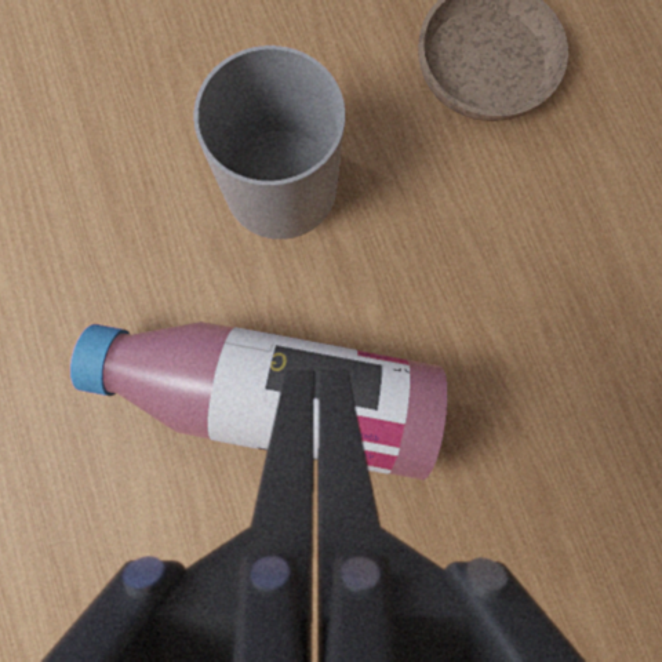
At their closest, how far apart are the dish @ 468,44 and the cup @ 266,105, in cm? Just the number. 6.2
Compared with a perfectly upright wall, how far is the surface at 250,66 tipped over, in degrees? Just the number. 0
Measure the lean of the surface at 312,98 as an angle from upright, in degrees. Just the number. 0
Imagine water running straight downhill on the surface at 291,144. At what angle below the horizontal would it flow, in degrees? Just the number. 0
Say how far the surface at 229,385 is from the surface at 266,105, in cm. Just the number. 13.4
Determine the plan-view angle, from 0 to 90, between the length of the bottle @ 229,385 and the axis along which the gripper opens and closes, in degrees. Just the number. 10
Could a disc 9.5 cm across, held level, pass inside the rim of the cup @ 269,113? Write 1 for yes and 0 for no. 0
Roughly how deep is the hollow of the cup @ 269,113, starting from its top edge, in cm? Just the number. 5.8
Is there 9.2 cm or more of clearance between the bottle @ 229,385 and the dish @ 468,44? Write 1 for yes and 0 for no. 1
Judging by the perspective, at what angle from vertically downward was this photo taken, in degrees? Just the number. 9
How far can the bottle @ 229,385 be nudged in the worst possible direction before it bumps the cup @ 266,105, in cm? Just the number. 5.1
